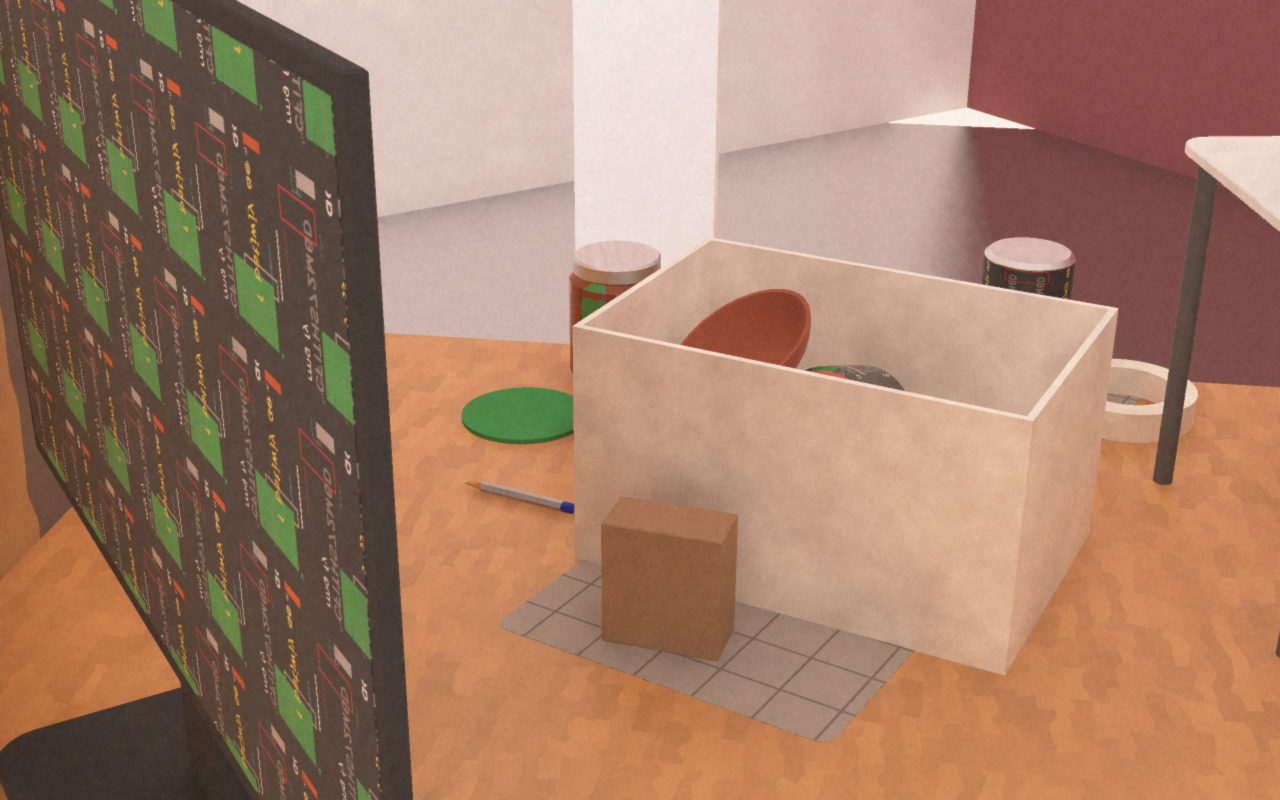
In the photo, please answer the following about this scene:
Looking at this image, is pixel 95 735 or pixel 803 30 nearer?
pixel 95 735

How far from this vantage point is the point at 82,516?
99.9cm

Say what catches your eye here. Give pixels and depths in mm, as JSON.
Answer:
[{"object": "coaster", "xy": [520, 415], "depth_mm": 1356}]

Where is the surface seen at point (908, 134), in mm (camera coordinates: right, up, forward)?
(882, 872, 5576)

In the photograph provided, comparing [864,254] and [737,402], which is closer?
[737,402]

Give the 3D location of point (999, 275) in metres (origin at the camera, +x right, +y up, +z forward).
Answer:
(0.294, 0.102, 1.388)

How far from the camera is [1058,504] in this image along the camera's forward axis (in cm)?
107.1

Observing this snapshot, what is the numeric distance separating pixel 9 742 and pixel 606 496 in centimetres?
39.5

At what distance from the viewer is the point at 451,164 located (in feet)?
15.855

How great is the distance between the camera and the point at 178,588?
2.648 ft

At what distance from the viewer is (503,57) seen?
4.806 metres

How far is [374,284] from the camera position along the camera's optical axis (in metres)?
0.507

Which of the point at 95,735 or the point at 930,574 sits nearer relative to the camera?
the point at 95,735

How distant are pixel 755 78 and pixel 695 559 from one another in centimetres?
447.1

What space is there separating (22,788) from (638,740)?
33.5 centimetres

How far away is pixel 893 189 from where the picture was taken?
5024 mm

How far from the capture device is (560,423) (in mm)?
1343

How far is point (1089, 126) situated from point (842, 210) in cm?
111.1
